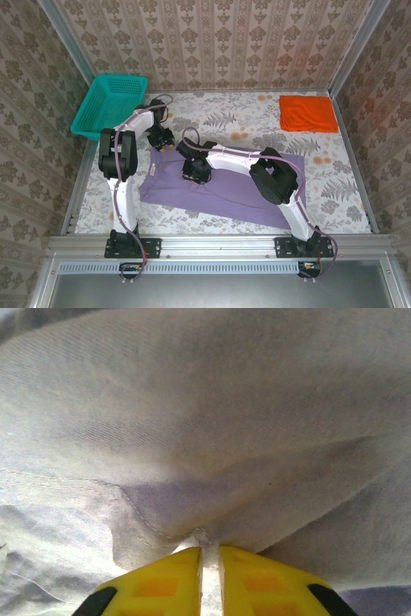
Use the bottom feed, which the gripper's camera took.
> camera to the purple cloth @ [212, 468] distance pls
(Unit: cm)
8.0
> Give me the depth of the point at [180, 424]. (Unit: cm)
6.9
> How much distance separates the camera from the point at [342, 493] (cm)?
6.8
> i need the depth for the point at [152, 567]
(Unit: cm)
7.4
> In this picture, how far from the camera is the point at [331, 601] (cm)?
5.6
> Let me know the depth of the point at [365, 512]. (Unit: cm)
7.0
